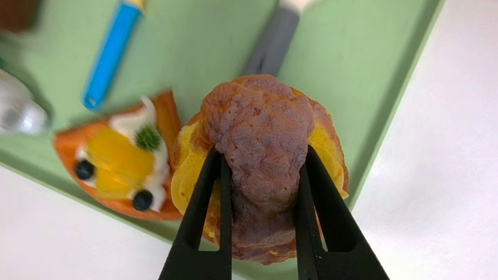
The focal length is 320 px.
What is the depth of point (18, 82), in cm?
22.6
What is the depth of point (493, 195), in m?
0.201
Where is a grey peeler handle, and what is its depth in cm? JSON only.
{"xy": [266, 60], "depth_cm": 20.5}
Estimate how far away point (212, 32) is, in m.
0.225
